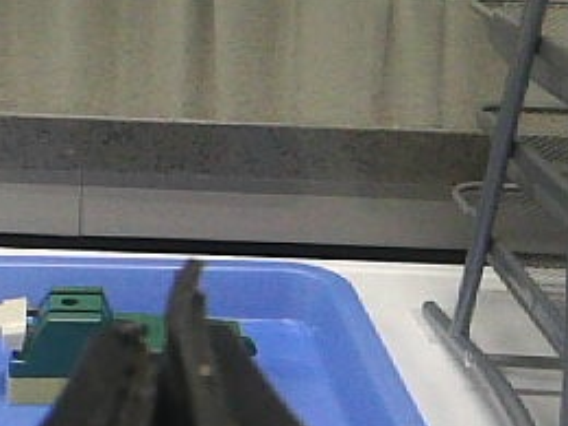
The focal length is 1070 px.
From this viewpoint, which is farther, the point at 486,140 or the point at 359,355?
the point at 486,140

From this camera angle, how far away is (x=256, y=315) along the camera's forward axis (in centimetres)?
64.2

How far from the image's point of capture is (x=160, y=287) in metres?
0.63

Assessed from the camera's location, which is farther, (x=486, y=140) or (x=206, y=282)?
(x=486, y=140)

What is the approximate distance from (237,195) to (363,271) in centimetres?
9.8

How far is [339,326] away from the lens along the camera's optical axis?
1.953 ft

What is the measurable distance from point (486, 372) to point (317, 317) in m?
0.10

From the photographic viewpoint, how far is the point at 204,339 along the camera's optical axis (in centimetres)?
11.2

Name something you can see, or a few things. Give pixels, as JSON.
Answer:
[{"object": "green block", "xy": [81, 333]}]

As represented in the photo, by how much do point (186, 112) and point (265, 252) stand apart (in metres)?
0.11

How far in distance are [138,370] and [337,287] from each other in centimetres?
52.3

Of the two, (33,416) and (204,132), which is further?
(204,132)

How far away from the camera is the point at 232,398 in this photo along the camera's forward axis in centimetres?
9.9

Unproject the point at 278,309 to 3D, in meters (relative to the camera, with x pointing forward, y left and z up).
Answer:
(0.643, 0.004, -0.057)

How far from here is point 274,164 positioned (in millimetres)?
717

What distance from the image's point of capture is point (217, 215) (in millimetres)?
731

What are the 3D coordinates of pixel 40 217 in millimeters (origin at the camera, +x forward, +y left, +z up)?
(719, 166, -3)

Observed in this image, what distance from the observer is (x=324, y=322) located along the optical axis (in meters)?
0.62
